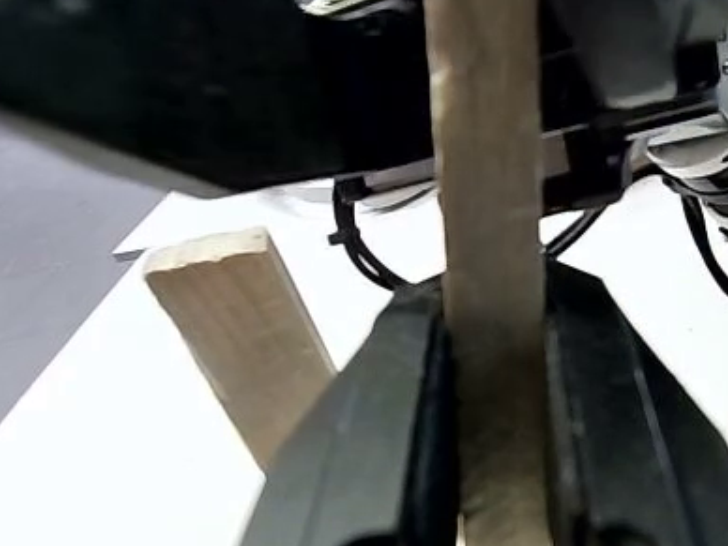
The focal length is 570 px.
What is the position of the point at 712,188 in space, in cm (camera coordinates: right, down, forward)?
(16.5, -4.0, 24.7)

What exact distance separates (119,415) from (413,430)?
1.843ft

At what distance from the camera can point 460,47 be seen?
6.7 centimetres

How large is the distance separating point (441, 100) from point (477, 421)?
0.139ft

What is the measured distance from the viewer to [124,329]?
0.680 metres

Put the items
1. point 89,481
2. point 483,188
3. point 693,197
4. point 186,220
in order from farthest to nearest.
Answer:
point 186,220
point 89,481
point 693,197
point 483,188

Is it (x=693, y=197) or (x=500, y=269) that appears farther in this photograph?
(x=693, y=197)

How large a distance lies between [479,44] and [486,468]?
0.185 feet

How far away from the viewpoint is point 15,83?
8.7 centimetres

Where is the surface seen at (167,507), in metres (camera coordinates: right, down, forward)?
(-0.142, 0.174, 0.459)

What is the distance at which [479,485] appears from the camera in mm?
79

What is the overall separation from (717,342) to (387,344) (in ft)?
1.401

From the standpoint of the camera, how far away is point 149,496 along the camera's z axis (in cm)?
47.4

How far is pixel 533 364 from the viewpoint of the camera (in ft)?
0.239

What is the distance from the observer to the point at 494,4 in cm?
6.6

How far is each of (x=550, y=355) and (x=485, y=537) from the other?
0.108 feet

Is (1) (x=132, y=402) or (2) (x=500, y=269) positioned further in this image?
(1) (x=132, y=402)

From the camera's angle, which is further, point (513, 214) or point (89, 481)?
point (89, 481)

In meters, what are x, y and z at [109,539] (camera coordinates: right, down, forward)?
(-0.179, 0.192, 0.453)

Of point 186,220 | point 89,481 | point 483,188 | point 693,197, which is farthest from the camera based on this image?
point 186,220

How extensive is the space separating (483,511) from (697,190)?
24.0 centimetres

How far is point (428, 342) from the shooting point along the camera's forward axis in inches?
2.88

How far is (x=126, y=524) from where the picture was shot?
459mm
